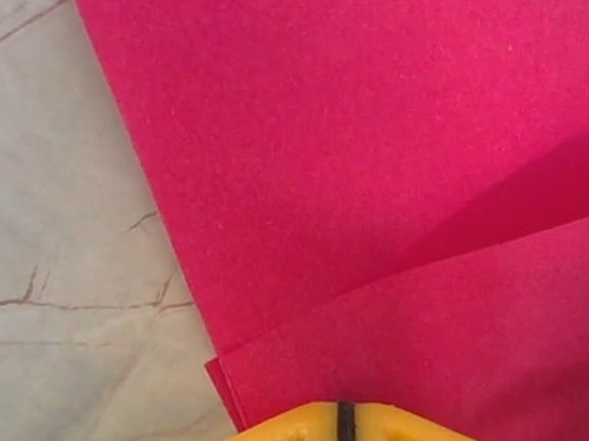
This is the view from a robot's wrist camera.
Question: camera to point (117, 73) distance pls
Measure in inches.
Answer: 3 in

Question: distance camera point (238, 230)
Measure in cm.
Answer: 8 cm

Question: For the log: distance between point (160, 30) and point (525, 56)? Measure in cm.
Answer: 5 cm

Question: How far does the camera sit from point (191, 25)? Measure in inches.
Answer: 3 in

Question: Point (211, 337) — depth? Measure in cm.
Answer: 9 cm

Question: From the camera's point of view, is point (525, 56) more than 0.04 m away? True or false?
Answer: True

